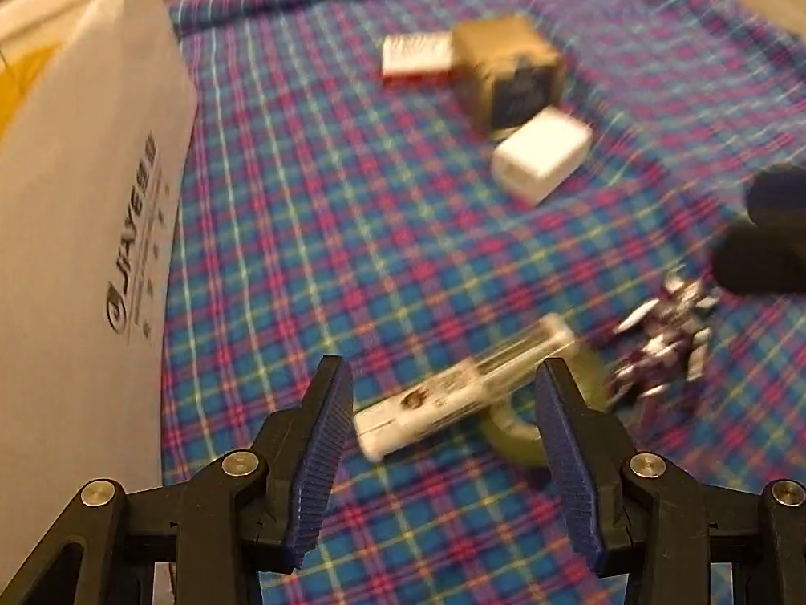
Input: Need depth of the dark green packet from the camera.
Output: I can't spot any dark green packet.
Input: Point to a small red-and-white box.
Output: (416, 58)
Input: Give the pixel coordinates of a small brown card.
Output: I can't spot any small brown card.
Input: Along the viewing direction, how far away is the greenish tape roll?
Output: ~15.6 cm
